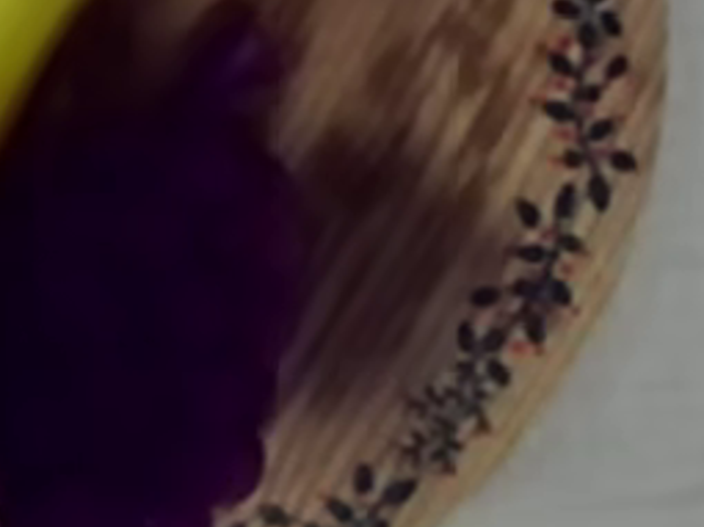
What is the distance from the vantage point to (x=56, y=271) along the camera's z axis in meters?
0.186

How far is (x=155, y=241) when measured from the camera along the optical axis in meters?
0.186

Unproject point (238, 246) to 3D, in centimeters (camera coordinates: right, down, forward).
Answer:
(-2.0, -0.3, 19.0)

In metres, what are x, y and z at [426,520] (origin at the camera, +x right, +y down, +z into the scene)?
(0.018, 0.061, 0.251)

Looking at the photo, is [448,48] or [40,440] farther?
[448,48]

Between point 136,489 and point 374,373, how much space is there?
7.0 cm

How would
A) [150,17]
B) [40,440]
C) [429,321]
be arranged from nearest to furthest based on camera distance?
[40,440], [150,17], [429,321]

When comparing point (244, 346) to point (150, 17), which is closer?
point (244, 346)

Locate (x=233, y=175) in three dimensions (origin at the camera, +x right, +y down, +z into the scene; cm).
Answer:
(-2.1, -1.6, 19.1)

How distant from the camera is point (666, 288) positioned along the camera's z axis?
0.271 metres

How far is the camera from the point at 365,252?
0.796 feet

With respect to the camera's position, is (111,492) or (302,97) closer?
(111,492)

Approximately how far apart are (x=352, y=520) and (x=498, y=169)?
0.288ft

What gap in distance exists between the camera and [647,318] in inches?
10.67

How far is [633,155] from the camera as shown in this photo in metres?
0.251

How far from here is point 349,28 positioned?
235 millimetres

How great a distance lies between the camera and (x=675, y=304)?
273mm

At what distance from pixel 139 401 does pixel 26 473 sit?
0.091 ft

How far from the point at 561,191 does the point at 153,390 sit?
111mm

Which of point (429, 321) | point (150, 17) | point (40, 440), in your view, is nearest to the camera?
point (40, 440)

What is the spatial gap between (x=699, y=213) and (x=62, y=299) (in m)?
0.167

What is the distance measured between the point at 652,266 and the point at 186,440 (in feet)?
0.443

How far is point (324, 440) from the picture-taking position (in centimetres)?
24.3
